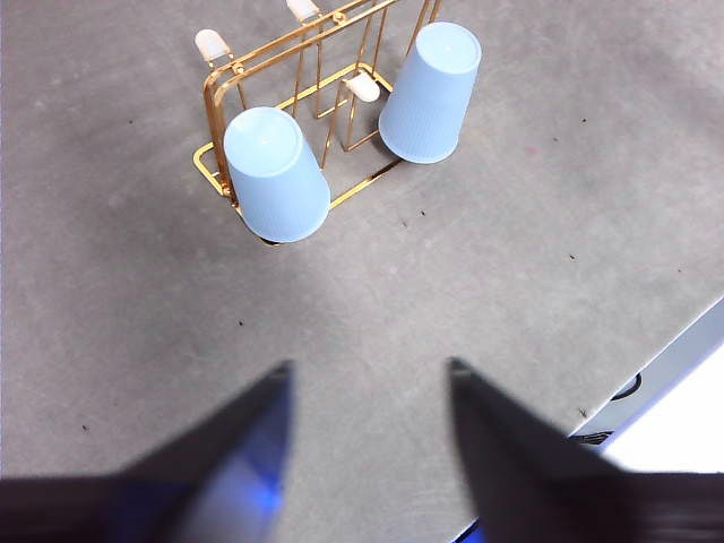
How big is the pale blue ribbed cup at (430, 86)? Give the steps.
Physical size: about 12.6 cm
Opposite edges: (409, 161), (449, 22)
Size in the image = sqrt((449 - 409)^2 + (161 - 22)^2) = 145 px
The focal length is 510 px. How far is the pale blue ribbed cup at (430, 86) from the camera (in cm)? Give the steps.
Distance from the camera = focal length * physical size / size in the image = 510 * 12.6 / 145 = 44.3 cm
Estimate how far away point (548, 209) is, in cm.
56.6
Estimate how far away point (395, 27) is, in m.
0.633
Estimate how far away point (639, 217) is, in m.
0.582
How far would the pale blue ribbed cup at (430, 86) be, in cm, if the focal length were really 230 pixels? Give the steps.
Distance from the camera = focal length * physical size / size in the image = 230 * 12.6 / 145 = 20.0 cm
